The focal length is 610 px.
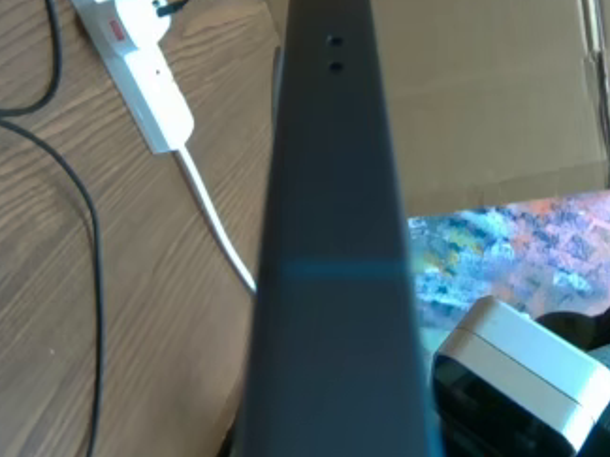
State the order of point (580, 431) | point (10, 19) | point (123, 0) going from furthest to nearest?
point (123, 0) → point (10, 19) → point (580, 431)

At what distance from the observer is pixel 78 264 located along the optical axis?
19.85 inches

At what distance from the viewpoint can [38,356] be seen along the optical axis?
458 millimetres

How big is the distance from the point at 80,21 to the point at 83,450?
36.1cm

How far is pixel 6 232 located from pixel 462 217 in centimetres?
75.6

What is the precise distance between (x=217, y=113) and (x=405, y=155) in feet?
1.18

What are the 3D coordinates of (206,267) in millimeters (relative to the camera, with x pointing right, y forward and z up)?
(-105, 667, -42)

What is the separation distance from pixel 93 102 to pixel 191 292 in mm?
210

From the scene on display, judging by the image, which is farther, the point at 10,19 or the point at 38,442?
the point at 10,19

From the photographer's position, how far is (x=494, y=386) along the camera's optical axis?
0.513ft

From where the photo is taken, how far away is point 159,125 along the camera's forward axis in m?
0.59

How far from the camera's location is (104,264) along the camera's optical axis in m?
0.53

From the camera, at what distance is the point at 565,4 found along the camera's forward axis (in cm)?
79.9

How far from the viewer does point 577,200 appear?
958 millimetres

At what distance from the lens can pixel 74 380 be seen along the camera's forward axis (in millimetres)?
485

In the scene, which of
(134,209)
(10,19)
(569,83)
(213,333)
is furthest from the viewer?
(569,83)

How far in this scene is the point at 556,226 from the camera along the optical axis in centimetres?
99.3

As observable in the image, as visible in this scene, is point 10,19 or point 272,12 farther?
point 272,12

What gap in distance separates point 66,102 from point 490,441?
453mm

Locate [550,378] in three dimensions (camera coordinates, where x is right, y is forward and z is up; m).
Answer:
(0.063, 0.155, -0.039)

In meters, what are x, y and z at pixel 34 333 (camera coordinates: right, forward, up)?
(-0.197, 0.457, -0.077)

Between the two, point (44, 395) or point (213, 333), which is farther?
point (213, 333)

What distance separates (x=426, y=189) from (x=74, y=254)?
63.9 cm
